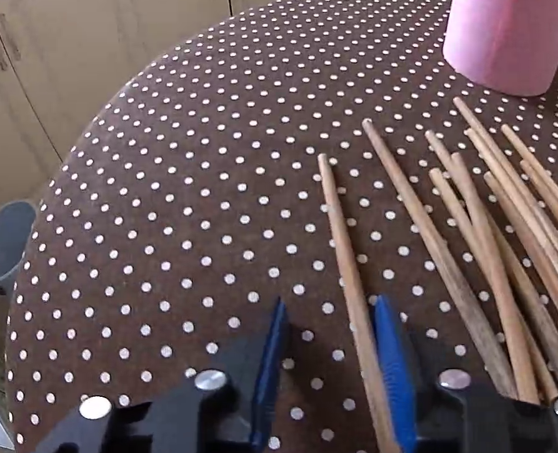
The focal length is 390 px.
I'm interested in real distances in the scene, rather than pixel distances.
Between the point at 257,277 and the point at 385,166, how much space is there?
0.266 feet

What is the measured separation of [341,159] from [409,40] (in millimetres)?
145

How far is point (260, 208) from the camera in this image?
17.7cm

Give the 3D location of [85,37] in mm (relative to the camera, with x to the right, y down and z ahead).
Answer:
(-617, -568, 982)

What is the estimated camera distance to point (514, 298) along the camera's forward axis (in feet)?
0.438

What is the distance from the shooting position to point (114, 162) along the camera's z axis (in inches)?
8.16

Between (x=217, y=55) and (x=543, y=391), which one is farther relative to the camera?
(x=217, y=55)

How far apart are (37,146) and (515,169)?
4.093ft

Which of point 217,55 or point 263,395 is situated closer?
point 263,395

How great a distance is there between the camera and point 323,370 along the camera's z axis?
0.130 meters

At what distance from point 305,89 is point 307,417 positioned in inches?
7.24

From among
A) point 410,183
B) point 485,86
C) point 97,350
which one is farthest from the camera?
point 485,86

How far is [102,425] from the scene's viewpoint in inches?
2.75

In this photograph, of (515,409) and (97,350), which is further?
(97,350)

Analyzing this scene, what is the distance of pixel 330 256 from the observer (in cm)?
15.7

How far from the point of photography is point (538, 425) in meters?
0.062

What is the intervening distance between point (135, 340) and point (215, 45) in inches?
8.91

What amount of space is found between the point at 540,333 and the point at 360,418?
0.250ft

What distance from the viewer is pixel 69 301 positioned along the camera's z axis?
0.515 ft

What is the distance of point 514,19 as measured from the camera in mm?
171

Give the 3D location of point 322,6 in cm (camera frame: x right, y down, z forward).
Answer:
(3.4, -19.7, 30.5)

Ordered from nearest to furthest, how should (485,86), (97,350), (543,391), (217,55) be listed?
(543,391) < (97,350) < (485,86) < (217,55)

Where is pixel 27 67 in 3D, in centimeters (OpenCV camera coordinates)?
(-74.0, -43.6, 86.5)
